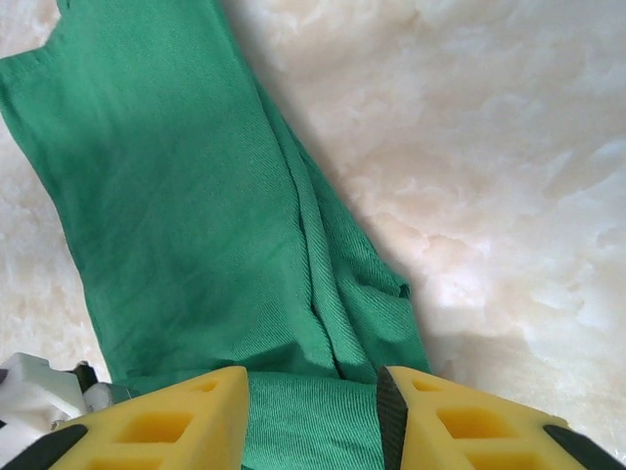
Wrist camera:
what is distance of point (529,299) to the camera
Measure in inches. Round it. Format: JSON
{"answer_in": 7}
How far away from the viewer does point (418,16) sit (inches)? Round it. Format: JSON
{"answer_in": 8}
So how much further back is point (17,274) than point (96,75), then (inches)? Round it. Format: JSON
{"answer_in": 5}
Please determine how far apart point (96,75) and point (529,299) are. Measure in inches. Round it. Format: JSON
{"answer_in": 14}
